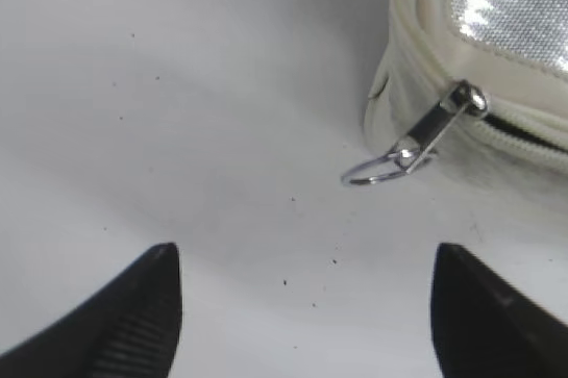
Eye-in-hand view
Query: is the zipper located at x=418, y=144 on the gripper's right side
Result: Yes
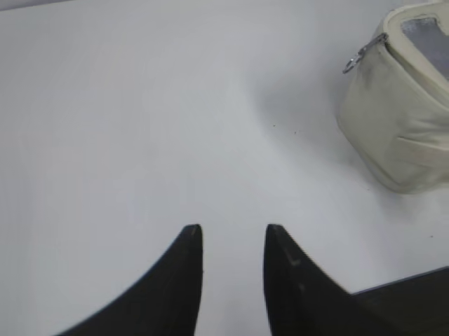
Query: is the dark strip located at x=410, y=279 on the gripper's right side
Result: Yes
